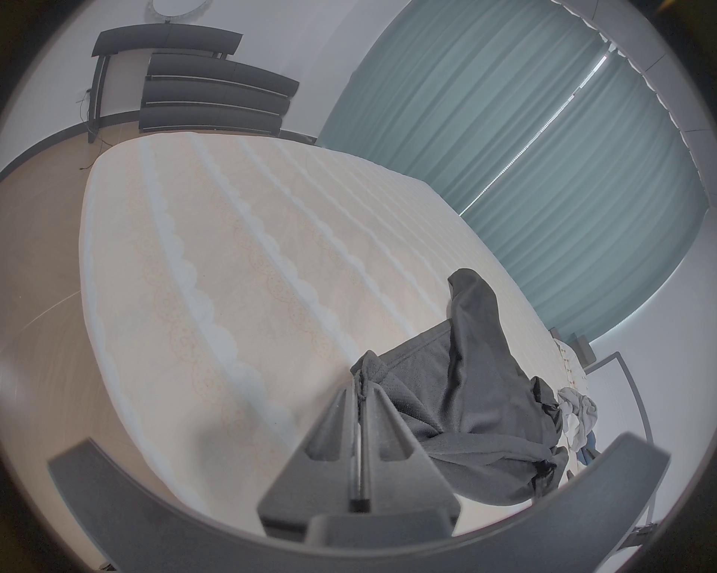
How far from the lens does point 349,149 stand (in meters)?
1.66

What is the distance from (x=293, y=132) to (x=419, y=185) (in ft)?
5.07

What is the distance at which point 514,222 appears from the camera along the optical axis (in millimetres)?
1156

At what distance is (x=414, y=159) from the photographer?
4.531 ft

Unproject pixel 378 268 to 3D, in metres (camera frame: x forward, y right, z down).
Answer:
(0.237, 0.025, -0.022)

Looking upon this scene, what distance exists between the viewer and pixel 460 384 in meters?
0.17

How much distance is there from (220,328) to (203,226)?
94 mm

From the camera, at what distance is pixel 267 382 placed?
104mm

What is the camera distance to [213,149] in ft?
0.65

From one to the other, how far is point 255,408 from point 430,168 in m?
1.73

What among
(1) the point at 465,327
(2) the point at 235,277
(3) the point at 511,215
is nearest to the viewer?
(2) the point at 235,277

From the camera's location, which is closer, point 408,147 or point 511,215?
point 511,215

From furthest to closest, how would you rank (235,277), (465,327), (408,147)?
(408,147), (465,327), (235,277)

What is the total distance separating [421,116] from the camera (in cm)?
119.4

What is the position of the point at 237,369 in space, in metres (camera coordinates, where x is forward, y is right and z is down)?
(0.099, -0.071, 0.050)

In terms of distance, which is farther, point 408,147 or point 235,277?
point 408,147

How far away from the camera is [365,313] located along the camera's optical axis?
18.2cm

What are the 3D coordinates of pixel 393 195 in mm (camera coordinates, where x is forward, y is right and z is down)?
(489, 97, -245)

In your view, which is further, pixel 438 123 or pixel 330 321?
pixel 438 123

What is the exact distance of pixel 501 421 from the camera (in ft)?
0.62

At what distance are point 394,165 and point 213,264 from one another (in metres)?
1.76

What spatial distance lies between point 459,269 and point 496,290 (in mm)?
344

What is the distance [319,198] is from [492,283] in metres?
0.60
